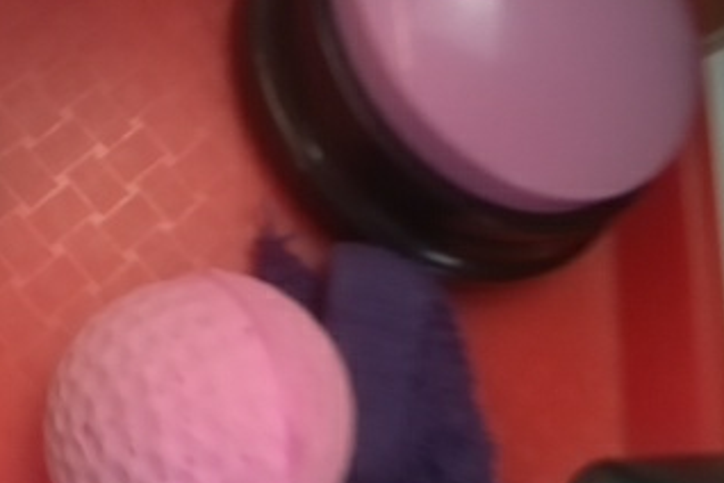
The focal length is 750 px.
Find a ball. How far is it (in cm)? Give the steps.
Pixel: (201, 411)
Endpoints: (46, 427), (354, 427)
Size in pixels = 354 - 46 = 308 px
Physical size ≈ 4.1 cm
Depth = focal length × physical size / size in pixels = 750 × 4.1 / 308 = 10.0 cm
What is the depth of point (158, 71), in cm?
13.2
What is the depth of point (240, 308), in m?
0.097
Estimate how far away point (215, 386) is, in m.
0.092
